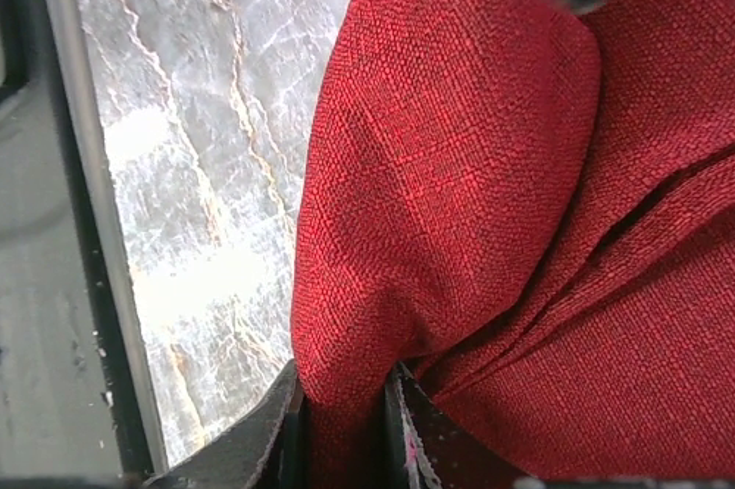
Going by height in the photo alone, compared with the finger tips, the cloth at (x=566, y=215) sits higher.
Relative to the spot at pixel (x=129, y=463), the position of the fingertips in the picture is higher.
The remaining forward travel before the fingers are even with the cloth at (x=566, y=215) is 12 millimeters.
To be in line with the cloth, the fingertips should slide 47 millimeters to the right.
